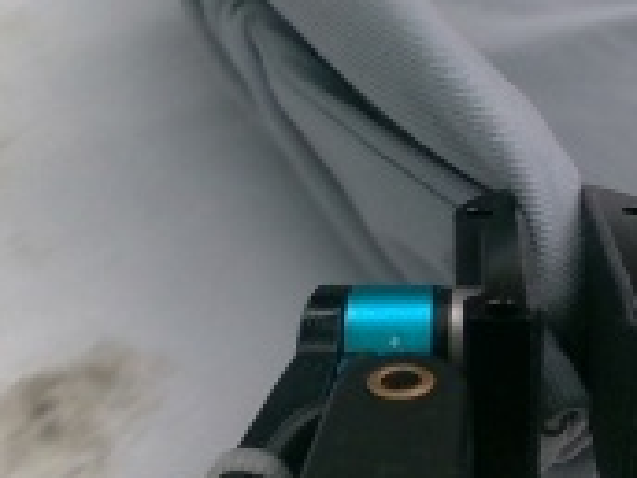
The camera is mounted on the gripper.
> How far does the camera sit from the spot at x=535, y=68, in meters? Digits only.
0.219
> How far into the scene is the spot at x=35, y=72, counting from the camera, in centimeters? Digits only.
23.1
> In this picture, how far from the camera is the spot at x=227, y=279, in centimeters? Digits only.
18.7
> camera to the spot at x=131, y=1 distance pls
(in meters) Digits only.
0.252
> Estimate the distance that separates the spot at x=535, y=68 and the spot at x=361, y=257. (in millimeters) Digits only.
79
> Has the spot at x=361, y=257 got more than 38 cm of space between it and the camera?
No
